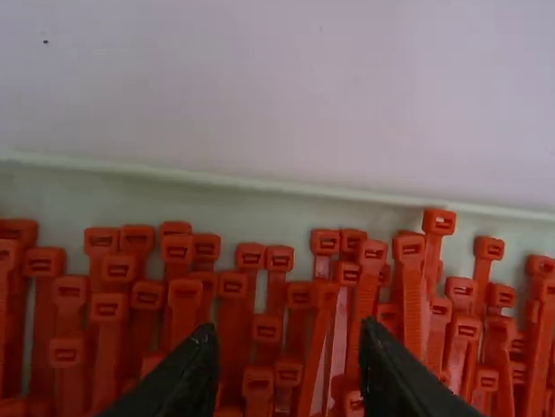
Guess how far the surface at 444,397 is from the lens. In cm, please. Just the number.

5.6

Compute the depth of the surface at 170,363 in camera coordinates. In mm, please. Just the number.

69

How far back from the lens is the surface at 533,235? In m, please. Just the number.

0.135

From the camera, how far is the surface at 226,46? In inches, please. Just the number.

4.9

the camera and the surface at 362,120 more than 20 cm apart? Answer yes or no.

no

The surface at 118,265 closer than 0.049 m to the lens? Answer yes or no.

no

